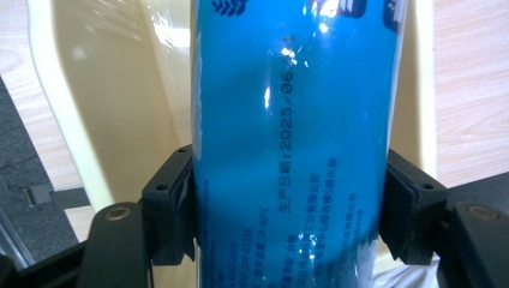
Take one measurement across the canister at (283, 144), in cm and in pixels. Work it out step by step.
Physical span ≈ 5.2 cm
Edges: (192, 144), (387, 144)
Apparent span = 387 - 192 = 195 px
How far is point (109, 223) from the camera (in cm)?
6.2
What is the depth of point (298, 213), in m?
0.06
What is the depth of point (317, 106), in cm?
5.9
